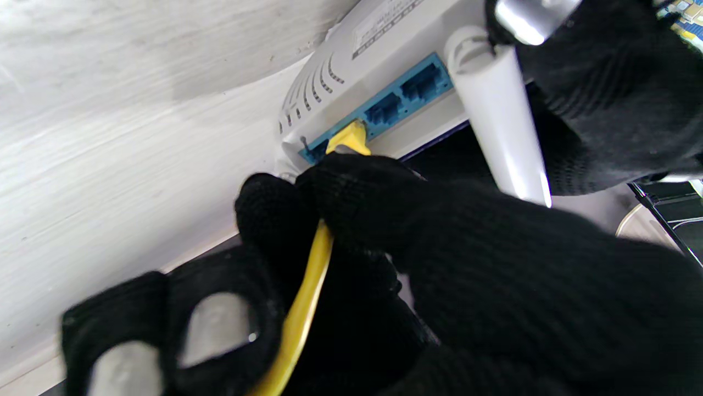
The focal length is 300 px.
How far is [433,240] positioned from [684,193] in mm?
5211

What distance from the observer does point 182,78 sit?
0.474 ft

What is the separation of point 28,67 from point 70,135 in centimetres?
4.2

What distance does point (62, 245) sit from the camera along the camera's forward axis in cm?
21.0

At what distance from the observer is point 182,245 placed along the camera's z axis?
417mm

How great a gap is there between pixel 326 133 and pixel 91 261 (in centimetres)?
26.5

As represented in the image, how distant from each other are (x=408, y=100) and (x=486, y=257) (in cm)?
8.3

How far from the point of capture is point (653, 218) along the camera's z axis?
851 millimetres

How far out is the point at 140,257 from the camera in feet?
1.144

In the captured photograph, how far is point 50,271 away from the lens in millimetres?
232

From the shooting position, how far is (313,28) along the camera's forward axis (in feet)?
0.576

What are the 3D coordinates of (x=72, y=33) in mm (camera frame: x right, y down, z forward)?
(-90, -54, 96)

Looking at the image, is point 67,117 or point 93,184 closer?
point 67,117

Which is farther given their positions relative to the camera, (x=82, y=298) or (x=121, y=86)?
(x=82, y=298)

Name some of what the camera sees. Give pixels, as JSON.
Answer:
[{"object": "white router", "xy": [384, 50]}, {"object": "yellow Ethernet cable", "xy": [308, 291]}, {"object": "antenna", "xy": [500, 120]}]

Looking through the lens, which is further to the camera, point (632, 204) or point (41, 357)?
point (632, 204)

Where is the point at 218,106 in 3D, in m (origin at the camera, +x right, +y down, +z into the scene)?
(-0.079, -0.057, 0.184)

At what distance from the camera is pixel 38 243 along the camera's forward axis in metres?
0.188
